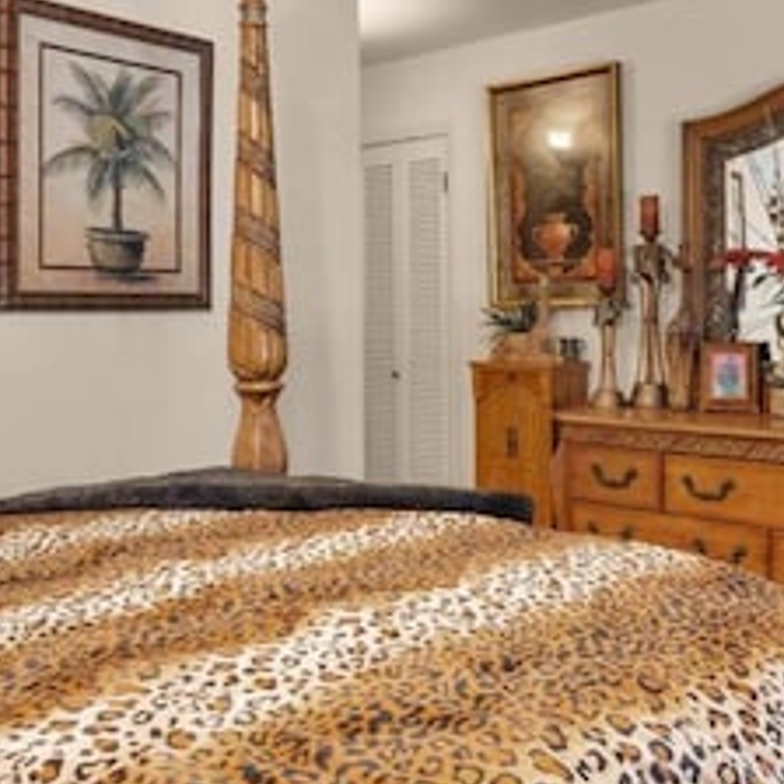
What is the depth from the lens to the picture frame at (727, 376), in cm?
354.1
